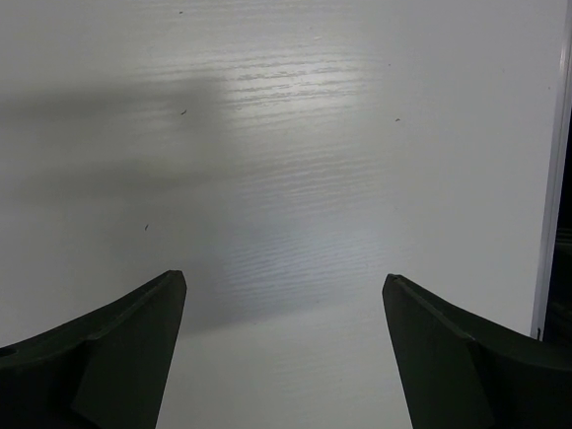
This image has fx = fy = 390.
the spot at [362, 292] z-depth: 26.0 cm.
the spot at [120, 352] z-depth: 9.3 cm.
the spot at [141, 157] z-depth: 20.9 cm.
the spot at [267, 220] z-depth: 23.3 cm.
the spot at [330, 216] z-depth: 24.1 cm.
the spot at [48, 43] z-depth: 18.7 cm.
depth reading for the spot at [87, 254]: 21.6 cm.
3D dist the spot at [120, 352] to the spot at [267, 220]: 14.6 cm.
